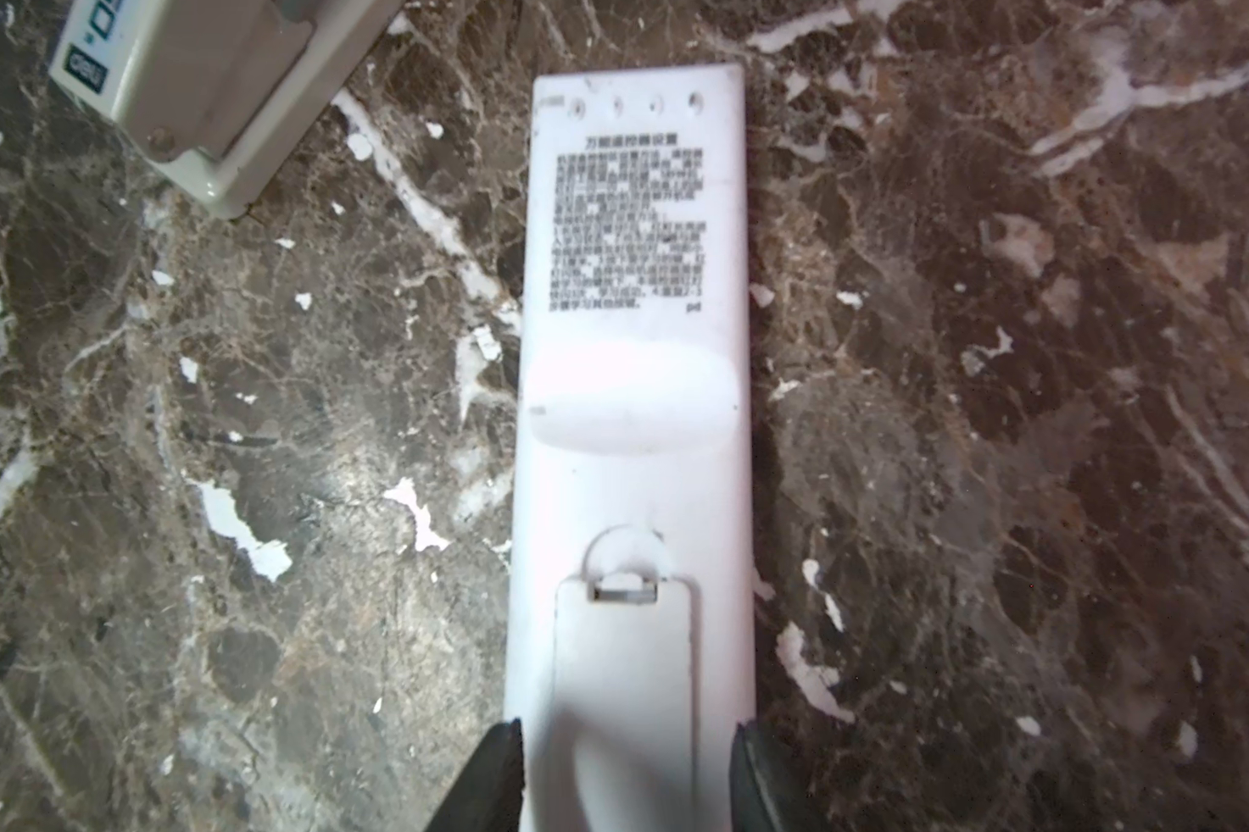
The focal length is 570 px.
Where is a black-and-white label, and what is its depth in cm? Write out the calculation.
Position in the image: (625, 253)
Edge pixels: (627, 135), (627, 307)
Apparent span = 307 - 135 = 172 px
Actual span ≈ 3.7 cm
Depth = focal length * actual span / apparent span = 570 * 3.7 / 172 = 12.3 cm
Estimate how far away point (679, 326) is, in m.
0.116
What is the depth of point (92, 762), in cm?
13.3
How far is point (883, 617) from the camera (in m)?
0.121
